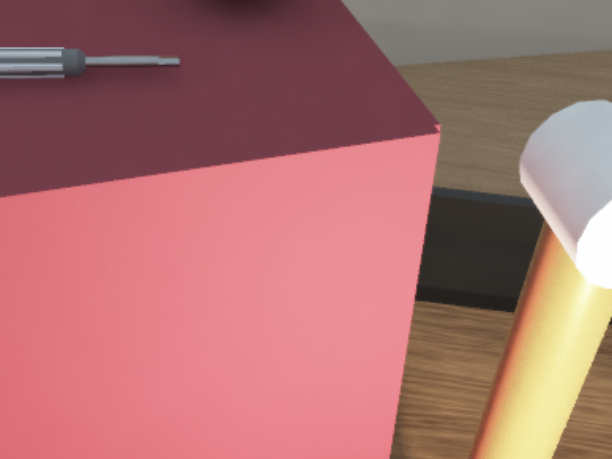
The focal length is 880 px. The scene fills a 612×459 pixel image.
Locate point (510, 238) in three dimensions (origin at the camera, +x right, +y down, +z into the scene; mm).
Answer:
(273, 13, 1162)

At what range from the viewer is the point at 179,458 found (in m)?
0.49

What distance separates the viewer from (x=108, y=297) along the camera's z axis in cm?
40.2

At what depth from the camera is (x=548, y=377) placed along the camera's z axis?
0.43m

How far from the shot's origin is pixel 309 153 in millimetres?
388

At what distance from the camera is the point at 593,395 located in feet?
3.37

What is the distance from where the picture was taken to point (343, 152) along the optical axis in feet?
1.29

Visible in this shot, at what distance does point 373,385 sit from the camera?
505mm

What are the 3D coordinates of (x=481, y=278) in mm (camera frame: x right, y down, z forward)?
(245, 68, 1211)

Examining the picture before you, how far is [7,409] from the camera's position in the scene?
1.396 feet

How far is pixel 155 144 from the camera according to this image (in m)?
0.39
